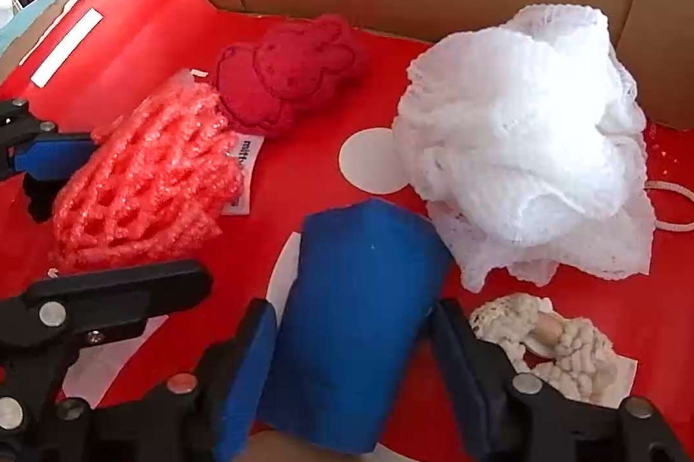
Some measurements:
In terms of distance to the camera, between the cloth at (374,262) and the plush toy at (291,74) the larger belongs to the plush toy.
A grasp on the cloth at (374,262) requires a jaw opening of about 4.3 cm.
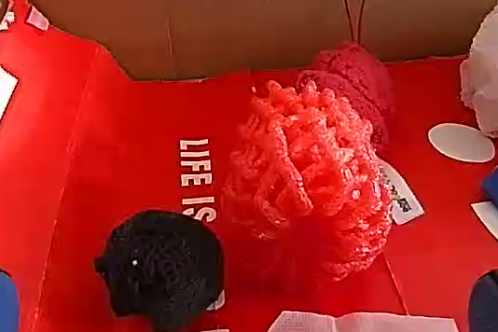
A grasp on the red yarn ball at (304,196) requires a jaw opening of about 4.6 cm.
